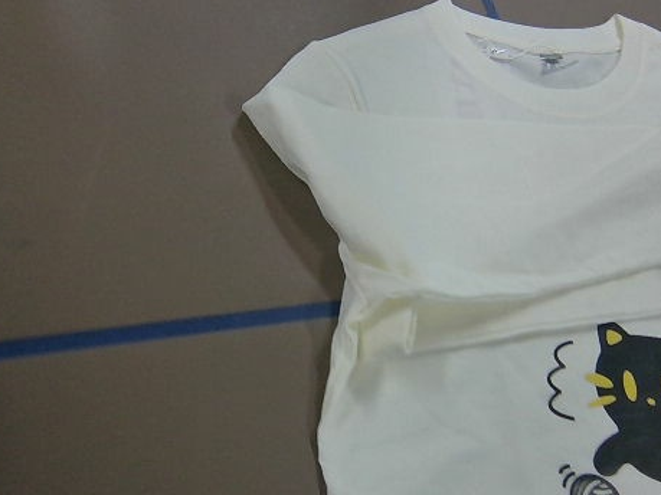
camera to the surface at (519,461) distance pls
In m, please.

about 0.385 meters

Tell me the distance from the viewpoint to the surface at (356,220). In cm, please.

about 41.4 centimeters

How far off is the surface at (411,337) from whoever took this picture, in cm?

about 39.3 centimeters

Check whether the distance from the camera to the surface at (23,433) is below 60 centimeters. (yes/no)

yes

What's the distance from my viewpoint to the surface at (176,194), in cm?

about 39.6 centimeters

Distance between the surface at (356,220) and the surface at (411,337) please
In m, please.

about 0.079 meters

